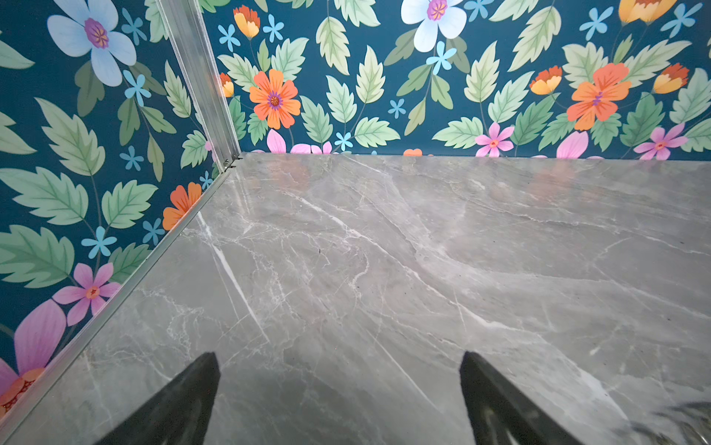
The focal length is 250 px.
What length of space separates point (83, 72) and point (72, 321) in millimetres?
244

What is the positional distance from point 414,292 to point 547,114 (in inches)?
14.74

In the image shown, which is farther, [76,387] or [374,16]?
[374,16]

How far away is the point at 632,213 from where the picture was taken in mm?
286

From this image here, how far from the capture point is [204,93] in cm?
41.2

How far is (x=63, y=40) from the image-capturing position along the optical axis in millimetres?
243

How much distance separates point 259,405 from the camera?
166 mm

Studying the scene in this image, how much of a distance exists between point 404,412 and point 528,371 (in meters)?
0.09

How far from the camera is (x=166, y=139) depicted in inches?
14.49

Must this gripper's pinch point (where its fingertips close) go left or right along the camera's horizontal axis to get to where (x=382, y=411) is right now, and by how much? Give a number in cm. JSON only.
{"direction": "right", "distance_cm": 2.8}

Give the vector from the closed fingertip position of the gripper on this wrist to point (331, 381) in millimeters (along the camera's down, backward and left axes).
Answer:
(51, -81, 6)

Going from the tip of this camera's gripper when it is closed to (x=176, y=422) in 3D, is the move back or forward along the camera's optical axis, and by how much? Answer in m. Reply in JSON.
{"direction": "back", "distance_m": 0.029}

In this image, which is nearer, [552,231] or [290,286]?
[290,286]

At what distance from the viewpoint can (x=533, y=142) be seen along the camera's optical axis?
1.350ft

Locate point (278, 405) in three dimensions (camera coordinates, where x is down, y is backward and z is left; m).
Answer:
(0.112, -0.166, 0.042)

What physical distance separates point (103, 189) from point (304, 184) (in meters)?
0.23

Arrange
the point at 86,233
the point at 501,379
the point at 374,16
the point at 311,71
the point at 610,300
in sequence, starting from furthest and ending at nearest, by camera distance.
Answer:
the point at 311,71, the point at 374,16, the point at 86,233, the point at 610,300, the point at 501,379

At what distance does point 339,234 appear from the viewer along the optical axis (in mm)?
283

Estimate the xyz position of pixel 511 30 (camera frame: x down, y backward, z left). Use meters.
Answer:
(-0.245, -0.335, -0.231)

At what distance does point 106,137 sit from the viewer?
0.28 meters

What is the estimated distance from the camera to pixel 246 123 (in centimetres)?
45.8

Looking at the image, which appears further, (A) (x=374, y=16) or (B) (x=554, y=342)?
(A) (x=374, y=16)

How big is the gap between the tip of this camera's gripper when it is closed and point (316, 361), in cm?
10.2

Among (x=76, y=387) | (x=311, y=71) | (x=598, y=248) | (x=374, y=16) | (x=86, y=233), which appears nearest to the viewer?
(x=76, y=387)

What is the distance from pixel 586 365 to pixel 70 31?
1.726 feet

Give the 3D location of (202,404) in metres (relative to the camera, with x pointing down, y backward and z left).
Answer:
(0.052, -0.078, 0.043)

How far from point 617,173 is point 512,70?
197mm
